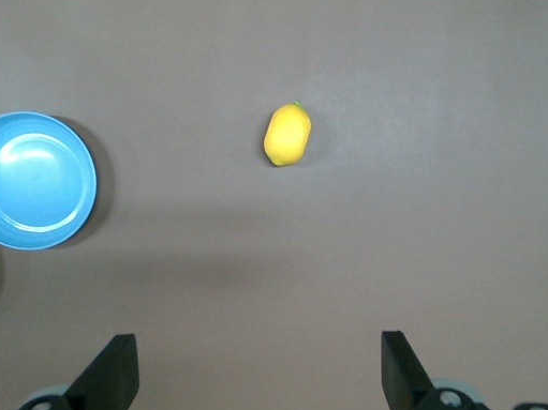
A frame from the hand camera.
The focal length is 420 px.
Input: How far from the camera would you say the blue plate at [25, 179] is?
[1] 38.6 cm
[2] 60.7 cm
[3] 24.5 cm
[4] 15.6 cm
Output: [2] 60.7 cm
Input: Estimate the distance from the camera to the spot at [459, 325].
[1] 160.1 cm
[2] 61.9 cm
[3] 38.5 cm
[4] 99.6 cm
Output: [2] 61.9 cm
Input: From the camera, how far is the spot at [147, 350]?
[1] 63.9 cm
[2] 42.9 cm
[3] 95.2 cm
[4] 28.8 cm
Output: [1] 63.9 cm
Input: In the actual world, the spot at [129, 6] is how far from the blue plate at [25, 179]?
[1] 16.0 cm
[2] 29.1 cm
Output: [2] 29.1 cm
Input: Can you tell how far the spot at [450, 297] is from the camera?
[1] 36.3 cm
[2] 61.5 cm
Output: [2] 61.5 cm
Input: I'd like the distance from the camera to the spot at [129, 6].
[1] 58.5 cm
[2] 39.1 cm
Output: [1] 58.5 cm
